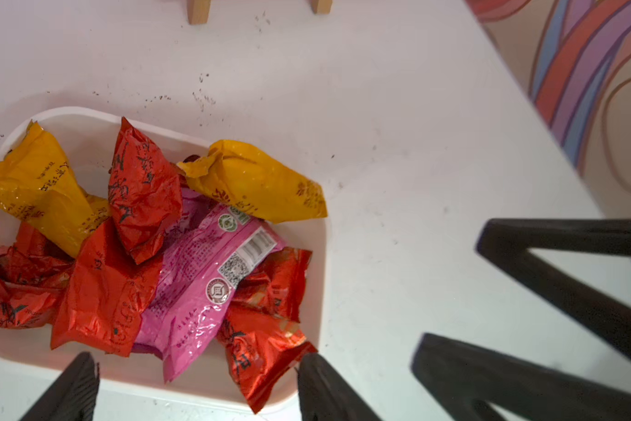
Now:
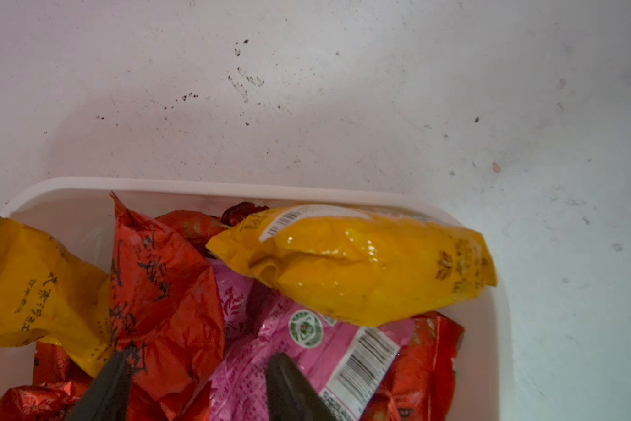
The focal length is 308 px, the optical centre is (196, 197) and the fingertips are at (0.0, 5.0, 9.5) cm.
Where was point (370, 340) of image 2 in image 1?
[261, 235]
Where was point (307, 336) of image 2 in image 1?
[228, 226]
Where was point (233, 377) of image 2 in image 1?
[178, 252]
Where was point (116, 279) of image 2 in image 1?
[118, 166]
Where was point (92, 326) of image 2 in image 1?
[87, 203]
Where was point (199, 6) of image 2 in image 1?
[180, 44]
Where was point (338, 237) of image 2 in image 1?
[253, 153]
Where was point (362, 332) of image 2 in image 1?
[258, 231]
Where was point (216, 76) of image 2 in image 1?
[185, 90]
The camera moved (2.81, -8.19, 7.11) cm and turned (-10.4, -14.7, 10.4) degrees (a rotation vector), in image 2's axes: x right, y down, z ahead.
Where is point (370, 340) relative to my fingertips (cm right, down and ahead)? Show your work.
Same point in image 1: (261, 235)
Lens distortion: small
Without the rotation = (261, 235) rotated by (10.4, 14.7, -10.4) degrees = (351, 159)
Disparity in y = 159 − 340 = -181 px
Pixels from centre = 159 − 197 = -38 px
Depth = (focal length × move down − pixels from centre × move ahead) ÷ disparity = (308 × (-8.19) − (-38) × 7.11) ÷ (-181) = (-2522.52 − (-270.18)) ÷ (-181) = -2252.34 ÷ (-181) = 12.4 cm
Right of the camera ≈ 7.0 cm
Down from the camera ≈ 5.4 cm
From the fingertips = (right, down, depth) − fingertips = (7.0, 5.4, 12.4) − (0.0, 5.0, 9.5) = (7.0, 0.4, 2.9) cm
Is that point where the fingertips would close? no
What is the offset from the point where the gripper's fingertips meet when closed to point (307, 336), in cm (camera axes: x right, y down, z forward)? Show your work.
Same point in image 1: (228, 226)
Lens distortion: small
Without the rotation = (228, 226) rotated by (10.4, 14.7, -10.4) degrees = (312, 156)
Disparity in y = 156 − 336 = -180 px
Pixels from centre = 156 − 197 = -41 px
Depth = (focal length × move down − pixels from centre × move ahead) ÷ disparity = (308 × (-8.19) − (-41) × 7.11) ÷ (-180) = (-2522.52 − (-291.51)) ÷ (-180) = -2231.01 ÷ (-180) = 12.4 cm
Right of the camera ≈ 4.5 cm
Down from the camera ≈ 5.2 cm
From the fingertips = (right, down, depth) − fingertips = (4.5, 5.2, 12.4) − (0.0, 5.0, 9.5) = (4.5, 0.2, 2.9) cm
Is that point where the fingertips would close? no
